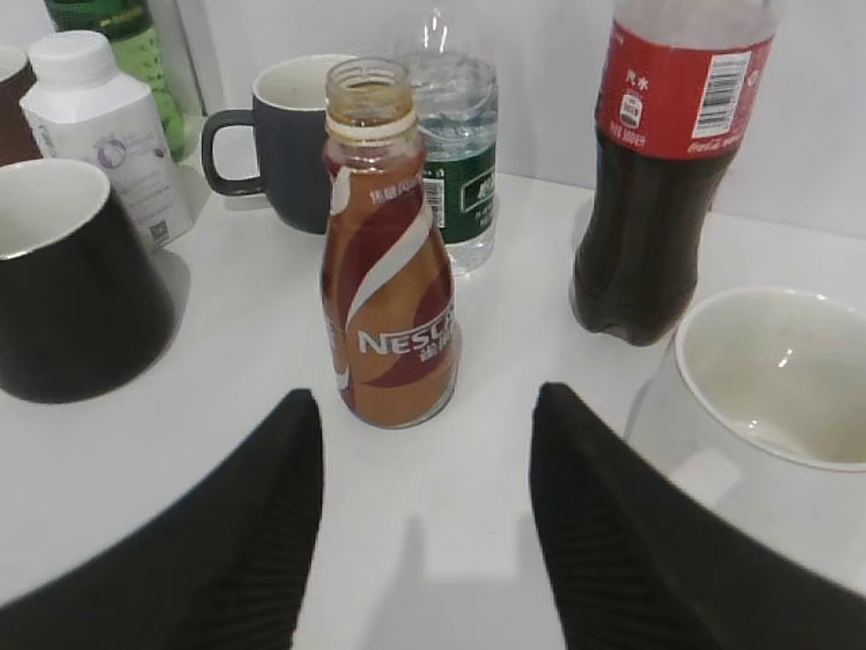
L/R of the cup at x=85, y=301 w.r.t. gripper = left
Own-frame vertical TCP shift toward the red-white label = up
the white mug offset from the jaw tips along pointing direction = 137 mm
